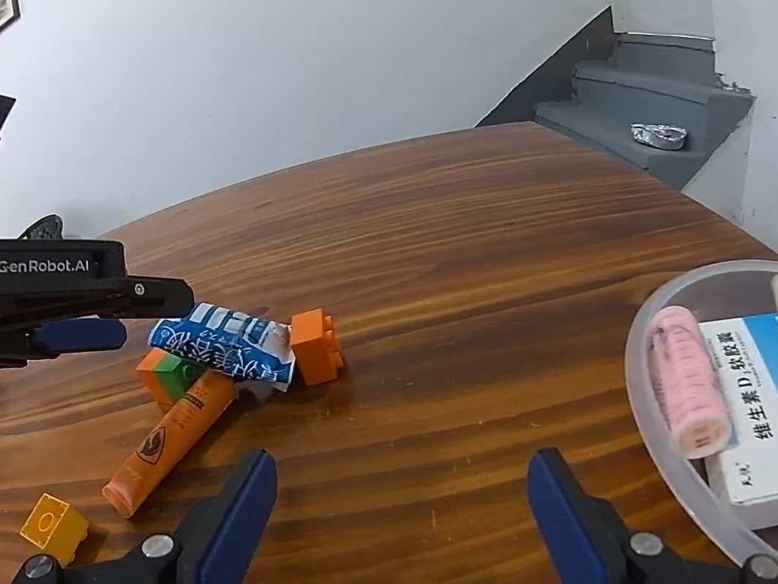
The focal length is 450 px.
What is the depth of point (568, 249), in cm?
33.2
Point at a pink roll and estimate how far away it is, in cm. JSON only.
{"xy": [690, 393], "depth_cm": 14.0}
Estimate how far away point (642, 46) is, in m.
1.390
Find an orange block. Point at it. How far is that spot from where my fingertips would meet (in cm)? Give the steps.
Where the fingertips would meet: pixel (404, 463), depth ≈ 12.9 cm
Orange block: pixel (317, 347), depth ≈ 24.5 cm
Forward = object depth - fingertip depth = 24.5 - 12.9 = 11.6 cm
Right of the fingertips ≈ -4.7 cm
Down from the fingertips ≈ -3.2 cm
Distance = √(forward² + right² + down²) = √(11.6² + (-4.7)² + (-3.2)²) = 12.9 cm
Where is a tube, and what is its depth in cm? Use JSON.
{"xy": [177, 436], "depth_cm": 21.9}
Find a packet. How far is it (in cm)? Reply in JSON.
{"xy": [225, 349], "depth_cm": 23.5}
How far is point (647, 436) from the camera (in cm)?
14.5
